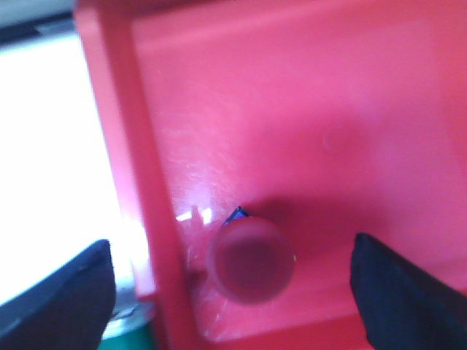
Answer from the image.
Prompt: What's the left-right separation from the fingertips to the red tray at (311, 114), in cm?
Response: 4.8 cm to the right.

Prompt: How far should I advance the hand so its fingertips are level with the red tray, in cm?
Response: 13.1 cm.

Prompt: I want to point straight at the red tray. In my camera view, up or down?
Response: Up.

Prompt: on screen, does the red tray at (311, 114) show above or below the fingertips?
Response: Above.

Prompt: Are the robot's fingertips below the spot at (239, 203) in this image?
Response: Yes.

